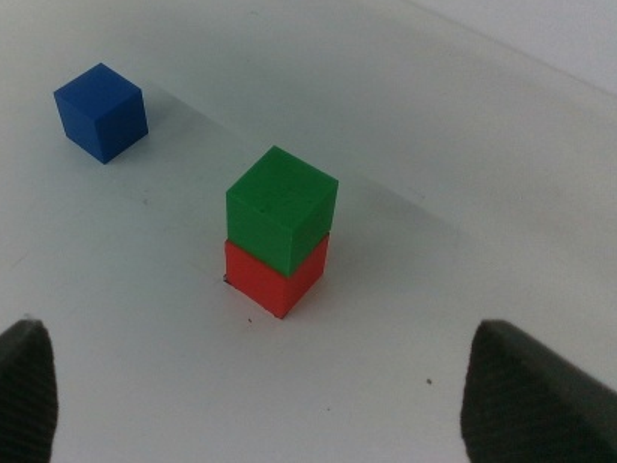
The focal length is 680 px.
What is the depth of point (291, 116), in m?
0.589
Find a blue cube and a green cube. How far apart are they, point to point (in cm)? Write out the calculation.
Blue cube: pixel (98, 101), depth ≈ 53.6 cm
Green cube: pixel (280, 198), depth ≈ 40.0 cm
Difference in the image plane ≈ 15.3 cm
Depth difference = 53.6 - 40.0 = 13.6 cm
Distance = √(difference in the image plane² + depth difference²) = √(15.3² + 13.6²) = 20.5 cm
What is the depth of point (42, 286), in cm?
49.1
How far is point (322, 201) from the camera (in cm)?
40.1
